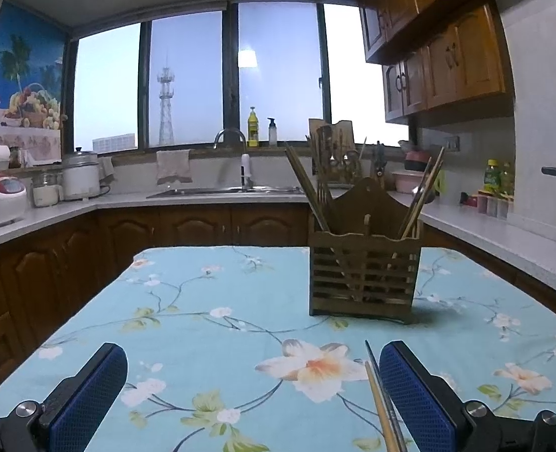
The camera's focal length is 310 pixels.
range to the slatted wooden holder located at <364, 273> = 383 millimeters.
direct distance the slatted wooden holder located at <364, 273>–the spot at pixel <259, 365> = 176 millimeters.
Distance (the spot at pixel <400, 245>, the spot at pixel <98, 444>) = 381 millimeters.
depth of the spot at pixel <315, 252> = 397 millimeters.
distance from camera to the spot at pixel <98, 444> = 164 millimeters.
